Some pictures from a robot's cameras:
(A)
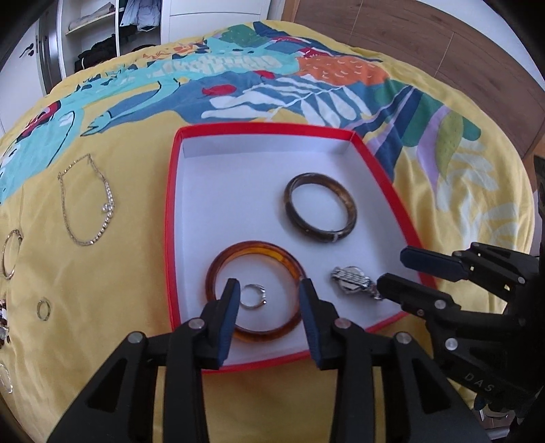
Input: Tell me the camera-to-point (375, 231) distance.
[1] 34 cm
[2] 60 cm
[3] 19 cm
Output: [3] 19 cm
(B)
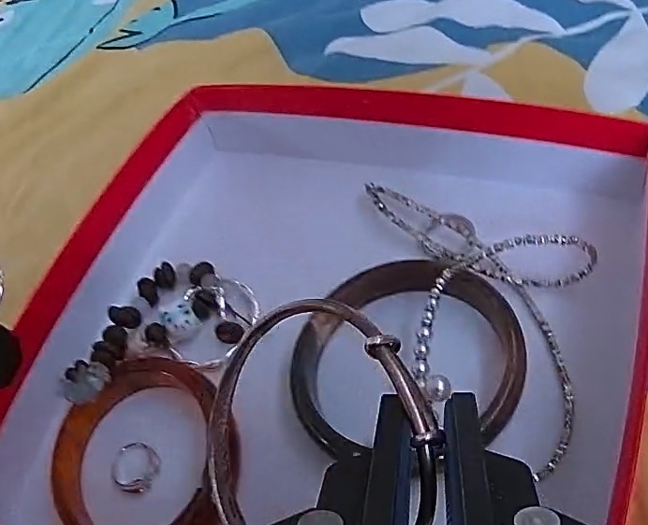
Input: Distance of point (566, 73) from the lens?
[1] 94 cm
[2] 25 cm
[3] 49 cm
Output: [2] 25 cm
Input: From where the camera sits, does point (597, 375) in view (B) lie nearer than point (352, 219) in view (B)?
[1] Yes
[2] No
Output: [1] Yes
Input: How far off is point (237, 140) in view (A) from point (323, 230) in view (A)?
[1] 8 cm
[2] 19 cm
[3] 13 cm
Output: [3] 13 cm
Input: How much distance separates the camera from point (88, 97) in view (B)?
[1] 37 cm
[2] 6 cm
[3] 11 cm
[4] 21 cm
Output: [1] 37 cm
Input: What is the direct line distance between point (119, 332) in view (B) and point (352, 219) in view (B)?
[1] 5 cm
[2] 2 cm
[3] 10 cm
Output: [3] 10 cm
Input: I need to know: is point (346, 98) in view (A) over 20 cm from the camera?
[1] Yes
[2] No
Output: [1] Yes
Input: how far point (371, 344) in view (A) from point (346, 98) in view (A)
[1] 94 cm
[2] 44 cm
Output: [2] 44 cm
